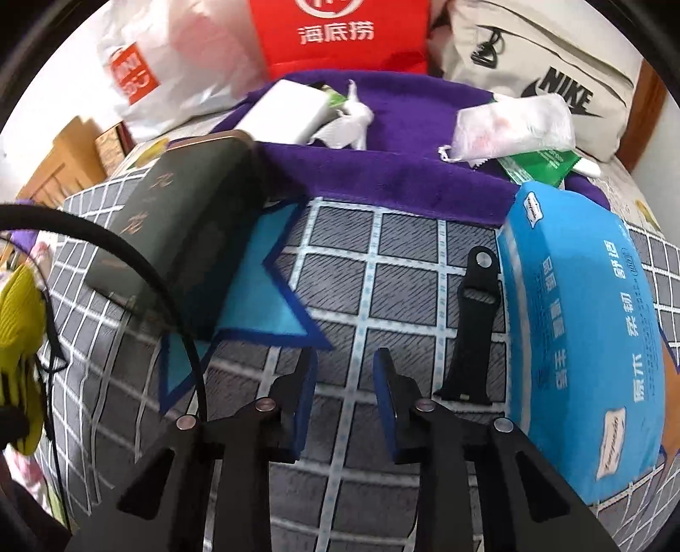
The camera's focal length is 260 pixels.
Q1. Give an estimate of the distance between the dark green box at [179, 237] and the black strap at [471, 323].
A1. about 15.6 cm

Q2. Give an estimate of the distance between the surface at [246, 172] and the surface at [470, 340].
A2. about 16.2 cm

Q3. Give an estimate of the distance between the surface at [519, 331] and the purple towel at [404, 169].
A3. about 11.2 cm

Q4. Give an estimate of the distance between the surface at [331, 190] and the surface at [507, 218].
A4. about 11.6 cm

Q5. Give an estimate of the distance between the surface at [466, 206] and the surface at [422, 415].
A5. about 13.1 cm

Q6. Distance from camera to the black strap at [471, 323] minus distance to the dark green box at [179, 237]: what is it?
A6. about 3.0 cm

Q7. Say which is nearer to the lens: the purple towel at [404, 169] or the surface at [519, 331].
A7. the surface at [519, 331]

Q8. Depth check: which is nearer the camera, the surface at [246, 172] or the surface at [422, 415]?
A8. the surface at [422, 415]

